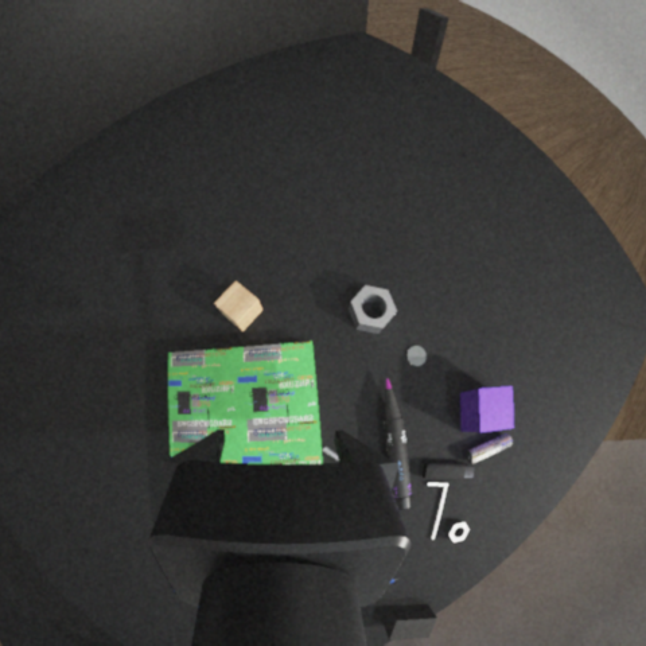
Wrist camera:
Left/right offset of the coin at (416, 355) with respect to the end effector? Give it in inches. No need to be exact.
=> Right: 5 inches.
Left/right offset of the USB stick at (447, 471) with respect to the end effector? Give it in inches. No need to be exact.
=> Right: 6 inches.
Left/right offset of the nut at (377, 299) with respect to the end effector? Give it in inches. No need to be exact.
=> Right: 4 inches.
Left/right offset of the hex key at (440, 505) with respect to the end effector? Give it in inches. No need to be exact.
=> Right: 6 inches.
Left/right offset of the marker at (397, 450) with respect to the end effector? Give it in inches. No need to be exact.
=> Right: 4 inches.
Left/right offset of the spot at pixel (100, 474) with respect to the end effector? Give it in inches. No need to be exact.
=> Left: 8 inches.
